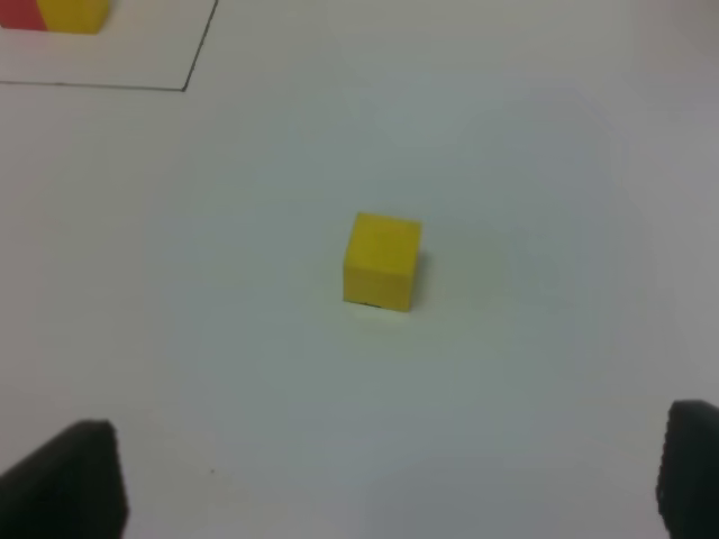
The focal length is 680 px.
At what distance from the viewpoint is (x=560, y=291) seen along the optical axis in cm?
42.9

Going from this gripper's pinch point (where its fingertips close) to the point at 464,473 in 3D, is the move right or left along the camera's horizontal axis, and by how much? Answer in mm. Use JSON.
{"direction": "right", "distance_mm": 51}

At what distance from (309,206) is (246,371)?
5.15 inches

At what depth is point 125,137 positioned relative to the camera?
19.74 inches

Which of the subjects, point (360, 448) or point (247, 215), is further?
point (247, 215)

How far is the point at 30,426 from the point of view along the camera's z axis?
1.202ft

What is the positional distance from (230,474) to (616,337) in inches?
9.24

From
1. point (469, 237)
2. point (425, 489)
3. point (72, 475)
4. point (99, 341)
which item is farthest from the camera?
point (469, 237)

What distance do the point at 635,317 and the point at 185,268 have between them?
0.28 meters

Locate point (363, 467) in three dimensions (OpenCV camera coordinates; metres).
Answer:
(0.001, 0.103, 0.358)

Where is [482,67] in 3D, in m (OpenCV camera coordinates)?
(0.099, -0.166, 0.563)

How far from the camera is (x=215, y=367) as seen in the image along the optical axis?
39.0cm

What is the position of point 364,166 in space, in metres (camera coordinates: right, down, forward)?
(0.002, -0.075, 0.491)

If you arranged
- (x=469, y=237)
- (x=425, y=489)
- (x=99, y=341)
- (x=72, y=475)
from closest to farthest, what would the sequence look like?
(x=72, y=475)
(x=425, y=489)
(x=99, y=341)
(x=469, y=237)

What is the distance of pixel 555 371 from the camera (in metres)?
0.40

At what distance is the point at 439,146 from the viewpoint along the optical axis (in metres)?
0.51

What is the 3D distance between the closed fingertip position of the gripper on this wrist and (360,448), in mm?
252

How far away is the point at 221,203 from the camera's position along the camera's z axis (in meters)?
0.47

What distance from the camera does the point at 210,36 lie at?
577 millimetres

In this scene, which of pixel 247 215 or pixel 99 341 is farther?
pixel 247 215

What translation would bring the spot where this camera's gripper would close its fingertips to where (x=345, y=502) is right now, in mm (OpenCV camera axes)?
(-11, 87, 226)

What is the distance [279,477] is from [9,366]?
6.57 inches

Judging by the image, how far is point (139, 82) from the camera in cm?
54.0

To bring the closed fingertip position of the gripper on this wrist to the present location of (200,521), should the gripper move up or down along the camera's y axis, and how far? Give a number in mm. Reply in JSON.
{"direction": "down", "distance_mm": 93}

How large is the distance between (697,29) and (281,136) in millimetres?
381

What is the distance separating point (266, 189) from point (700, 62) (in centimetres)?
38.0
